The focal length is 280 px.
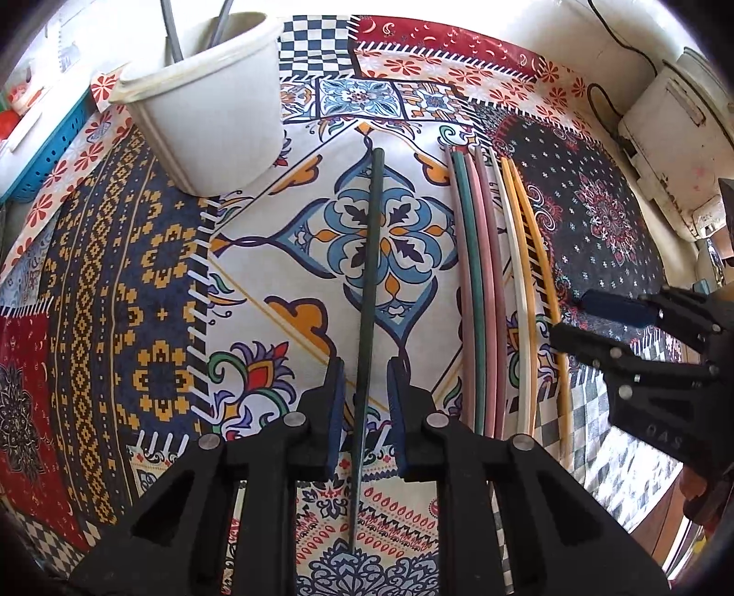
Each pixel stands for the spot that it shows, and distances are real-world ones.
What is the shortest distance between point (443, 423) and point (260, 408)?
0.087 m

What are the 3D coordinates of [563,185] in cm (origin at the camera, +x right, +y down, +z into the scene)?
(17.8, -10.0, 19.7)

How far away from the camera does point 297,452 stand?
0.066 metres

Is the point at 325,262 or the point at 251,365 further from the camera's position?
the point at 325,262

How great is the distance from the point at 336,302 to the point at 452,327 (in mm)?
61

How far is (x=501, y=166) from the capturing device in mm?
186

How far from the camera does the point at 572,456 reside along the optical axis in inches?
4.92

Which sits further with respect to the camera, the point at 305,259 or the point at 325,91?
the point at 325,91

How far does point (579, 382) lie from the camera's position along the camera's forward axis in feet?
0.463

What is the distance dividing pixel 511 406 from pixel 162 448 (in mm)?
190

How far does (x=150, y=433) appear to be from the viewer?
0.339ft

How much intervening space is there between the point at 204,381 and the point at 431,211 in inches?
6.24

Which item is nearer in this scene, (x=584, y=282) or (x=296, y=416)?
(x=296, y=416)

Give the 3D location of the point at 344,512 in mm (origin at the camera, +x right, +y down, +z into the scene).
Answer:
(-11, 106, 107)

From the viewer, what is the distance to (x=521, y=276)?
0.503ft

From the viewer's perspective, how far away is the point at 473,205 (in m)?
0.166

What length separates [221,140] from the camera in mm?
112

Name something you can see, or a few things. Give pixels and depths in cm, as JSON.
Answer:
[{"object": "patterned tabletop", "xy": [136, 284], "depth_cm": 12.6}, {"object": "single dark green chopstick", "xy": [372, 284], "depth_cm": 14.3}, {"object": "white tub", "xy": [206, 106], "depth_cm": 8.8}]
